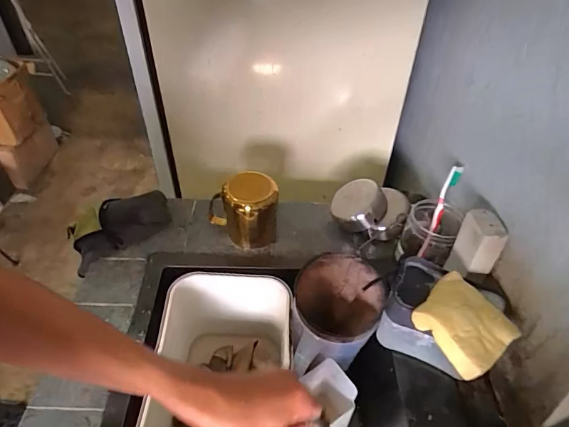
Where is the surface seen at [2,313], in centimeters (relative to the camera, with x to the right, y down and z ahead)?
(-24.7, 8.8, 34.9)

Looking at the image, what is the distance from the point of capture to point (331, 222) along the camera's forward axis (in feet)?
2.447

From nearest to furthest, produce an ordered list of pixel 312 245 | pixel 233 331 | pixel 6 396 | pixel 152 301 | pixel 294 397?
pixel 294 397
pixel 152 301
pixel 312 245
pixel 233 331
pixel 6 396

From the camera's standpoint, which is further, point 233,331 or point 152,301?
point 233,331

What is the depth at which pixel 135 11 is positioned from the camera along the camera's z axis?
2.264 ft

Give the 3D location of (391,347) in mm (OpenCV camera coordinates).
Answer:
(150, 189, 562)

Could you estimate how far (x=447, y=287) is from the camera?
497mm

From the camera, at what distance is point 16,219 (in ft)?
6.941

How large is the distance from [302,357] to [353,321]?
154mm

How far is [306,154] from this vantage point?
0.906 meters

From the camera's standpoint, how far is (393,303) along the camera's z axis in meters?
0.500

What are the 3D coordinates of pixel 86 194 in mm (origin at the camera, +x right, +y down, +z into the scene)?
(-1079, -102, 2180)

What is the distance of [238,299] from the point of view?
0.679 meters

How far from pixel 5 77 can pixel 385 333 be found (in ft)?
7.937

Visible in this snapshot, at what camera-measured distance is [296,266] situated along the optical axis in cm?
66.0

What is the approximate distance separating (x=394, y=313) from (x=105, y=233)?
0.479 metres

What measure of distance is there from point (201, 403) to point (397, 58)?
2.200ft

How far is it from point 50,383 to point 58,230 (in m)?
1.834

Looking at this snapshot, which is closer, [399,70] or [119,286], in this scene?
[119,286]

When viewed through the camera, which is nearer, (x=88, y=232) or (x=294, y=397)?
(x=294, y=397)

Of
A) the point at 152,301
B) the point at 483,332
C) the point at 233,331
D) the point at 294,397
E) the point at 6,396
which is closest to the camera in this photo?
the point at 294,397

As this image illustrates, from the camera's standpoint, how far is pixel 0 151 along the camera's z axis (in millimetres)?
2164

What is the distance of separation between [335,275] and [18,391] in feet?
4.774
